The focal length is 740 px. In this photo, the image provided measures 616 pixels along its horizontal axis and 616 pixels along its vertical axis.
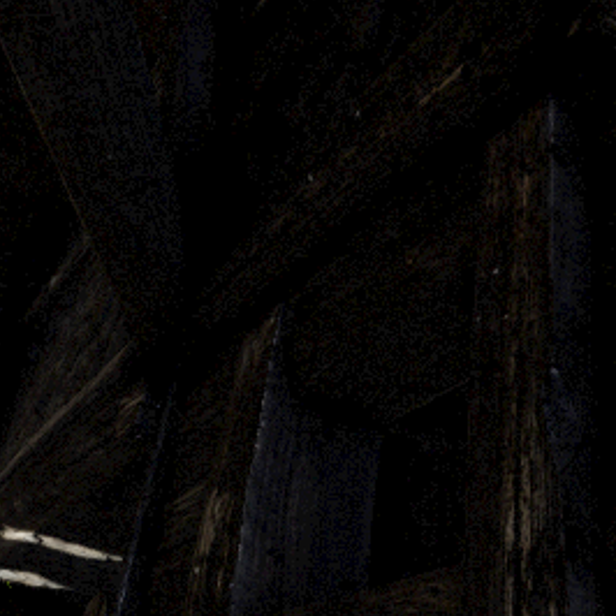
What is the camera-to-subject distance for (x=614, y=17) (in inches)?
58.7

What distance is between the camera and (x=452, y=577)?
153 centimetres

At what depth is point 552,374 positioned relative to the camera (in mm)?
1411

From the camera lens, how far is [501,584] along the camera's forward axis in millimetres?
1329

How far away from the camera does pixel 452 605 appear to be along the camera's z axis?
59.1 inches

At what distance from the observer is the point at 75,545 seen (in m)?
5.88
